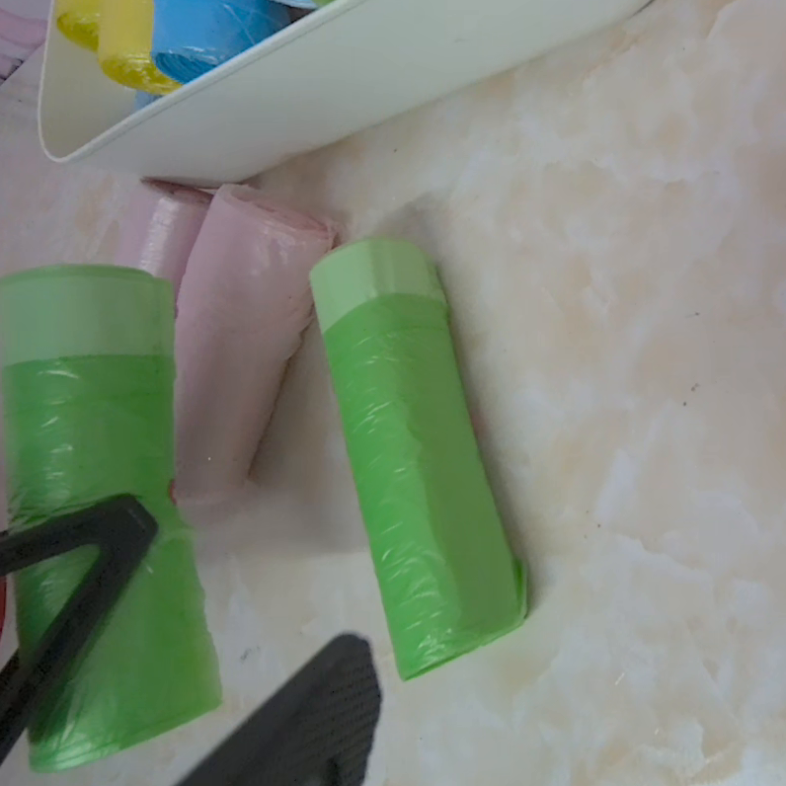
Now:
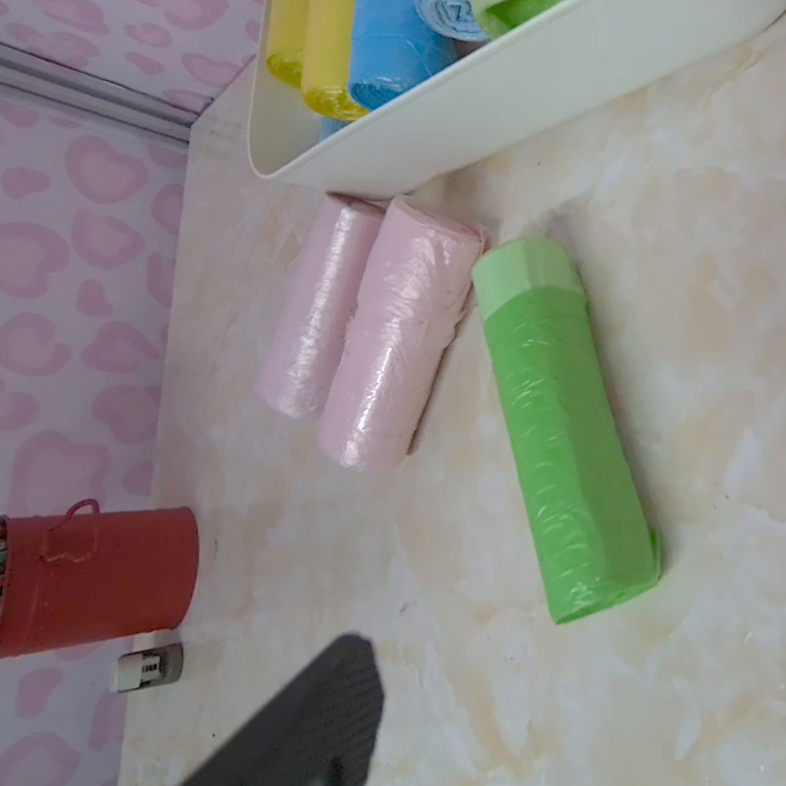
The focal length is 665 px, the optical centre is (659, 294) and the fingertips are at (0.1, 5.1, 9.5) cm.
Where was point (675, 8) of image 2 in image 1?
out of view
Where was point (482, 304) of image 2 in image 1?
[322, 314]
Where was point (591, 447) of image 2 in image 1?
[444, 478]
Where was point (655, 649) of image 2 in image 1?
[522, 693]
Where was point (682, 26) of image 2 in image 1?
[542, 2]
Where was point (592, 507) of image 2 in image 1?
[444, 546]
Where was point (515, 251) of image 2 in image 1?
[360, 253]
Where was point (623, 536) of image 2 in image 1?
[481, 577]
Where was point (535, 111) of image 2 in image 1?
[378, 92]
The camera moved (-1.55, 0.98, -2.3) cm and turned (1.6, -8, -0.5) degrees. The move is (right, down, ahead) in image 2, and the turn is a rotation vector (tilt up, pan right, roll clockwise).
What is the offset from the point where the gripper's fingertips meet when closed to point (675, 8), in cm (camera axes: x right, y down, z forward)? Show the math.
Match in image 1: out of view, so can't triangulate
Depth by eye: about 24.1 cm
Right of the camera: about 0.6 cm
Down from the camera: about -9.7 cm
From the fingertips = (right, down, depth) - fingertips = (0.6, -9.7, 24.1) - (0.1, 5.1, 9.5) = (0.5, -14.8, 14.6) cm
Between the fingers? no
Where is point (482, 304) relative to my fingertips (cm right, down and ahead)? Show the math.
Match in image 1: (322, 314)
Lens distortion: small
With the camera's turn undone = (322, 314) rotated by (-1.6, 8, 0.5) degrees = (431, 329)
Disparity in x = 431 - 482 = -51 px
Pixels from centre = 431 - 659 = -228 px
Depth = (focal length * move right - pixels from centre * move ahead) / disparity = (665 * (-1.55) - (-228) * (-2.3)) / (-51) = (-1030.75 - 524.4) / (-51) = -1555.15 / (-51) = 30.5 cm
Right of the camera = (x - centre x) * depth / focal length = (482 - 659) * 30.5 / 665 = -8.1 cm
Down from the camera = (y - centre y) * depth / focal length = (304 - 294) * 30.5 / 665 = 0.5 cm
From the fingertips = (right, down, depth) - fingertips = (-8.1, 0.5, 30.5) - (0.1, 5.1, 9.5) = (-8.2, -4.6, 21.0) cm
Between the fingers? no
